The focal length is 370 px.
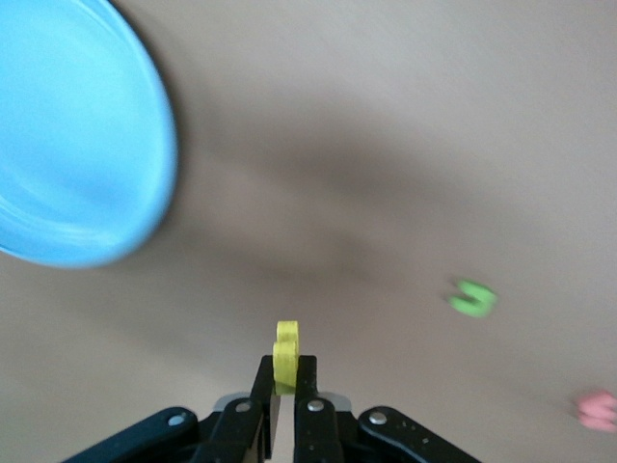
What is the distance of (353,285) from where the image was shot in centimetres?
28.3

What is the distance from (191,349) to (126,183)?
15.1 cm

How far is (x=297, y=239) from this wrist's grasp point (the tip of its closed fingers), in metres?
0.124

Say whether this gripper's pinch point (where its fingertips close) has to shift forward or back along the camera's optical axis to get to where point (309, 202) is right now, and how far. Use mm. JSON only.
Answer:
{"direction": "forward", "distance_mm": 97}

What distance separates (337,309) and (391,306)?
4.2cm

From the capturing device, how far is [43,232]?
274 mm

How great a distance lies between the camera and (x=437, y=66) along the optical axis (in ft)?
0.725

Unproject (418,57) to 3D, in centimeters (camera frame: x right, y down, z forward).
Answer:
(6.4, -10.6, 22.0)

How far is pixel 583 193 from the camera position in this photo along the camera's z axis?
24.1cm

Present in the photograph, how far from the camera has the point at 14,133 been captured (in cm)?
25.5

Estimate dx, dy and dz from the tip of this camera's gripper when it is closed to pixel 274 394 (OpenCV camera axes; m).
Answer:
(-0.004, -0.003, -0.025)

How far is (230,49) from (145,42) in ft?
0.180

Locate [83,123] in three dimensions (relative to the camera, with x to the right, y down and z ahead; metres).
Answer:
(-0.153, -0.075, 0.249)

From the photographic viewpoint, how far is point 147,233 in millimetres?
279

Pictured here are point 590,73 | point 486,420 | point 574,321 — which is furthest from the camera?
point 486,420

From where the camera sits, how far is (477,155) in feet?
0.782

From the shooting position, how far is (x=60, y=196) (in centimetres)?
27.0

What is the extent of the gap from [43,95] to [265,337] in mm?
234

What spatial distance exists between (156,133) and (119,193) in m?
0.057

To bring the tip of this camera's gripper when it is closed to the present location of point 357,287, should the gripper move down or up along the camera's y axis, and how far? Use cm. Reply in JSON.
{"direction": "up", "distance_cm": 2.3}

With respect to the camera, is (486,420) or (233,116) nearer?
(233,116)

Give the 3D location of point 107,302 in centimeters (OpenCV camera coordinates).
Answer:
(-17.1, 5.6, 31.1)

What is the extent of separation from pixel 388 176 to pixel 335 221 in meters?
0.048

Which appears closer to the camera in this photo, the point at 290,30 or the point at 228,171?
the point at 290,30

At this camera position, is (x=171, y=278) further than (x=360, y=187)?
Yes

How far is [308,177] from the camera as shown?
254mm

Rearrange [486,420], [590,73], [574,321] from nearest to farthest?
1. [590,73]
2. [574,321]
3. [486,420]
